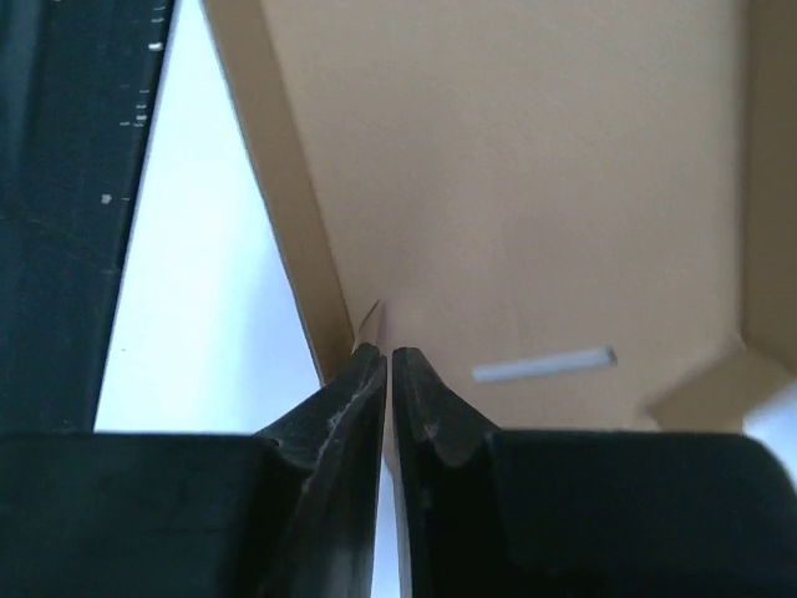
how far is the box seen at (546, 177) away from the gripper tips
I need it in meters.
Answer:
Roughly 0.079m.
